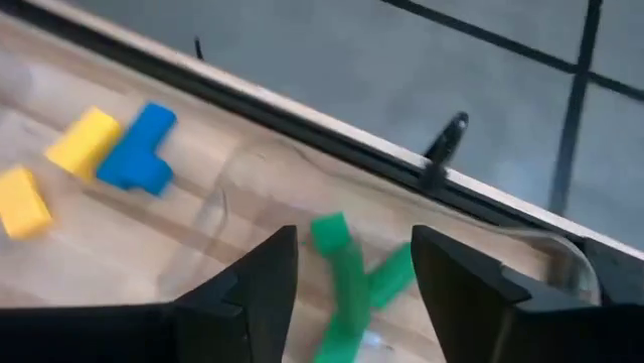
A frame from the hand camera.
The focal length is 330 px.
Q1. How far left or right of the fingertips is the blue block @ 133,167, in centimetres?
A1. Left 18.8 cm.

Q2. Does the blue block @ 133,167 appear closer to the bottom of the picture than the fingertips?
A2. No.

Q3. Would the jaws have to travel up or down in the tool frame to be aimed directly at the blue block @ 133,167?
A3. Down.

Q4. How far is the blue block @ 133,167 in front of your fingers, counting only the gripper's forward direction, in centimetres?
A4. 18.4 cm.

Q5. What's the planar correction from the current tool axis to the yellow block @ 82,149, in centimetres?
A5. Left 23.7 cm and down 2.0 cm.

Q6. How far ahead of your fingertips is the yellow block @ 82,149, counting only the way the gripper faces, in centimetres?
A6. 19.2 cm.

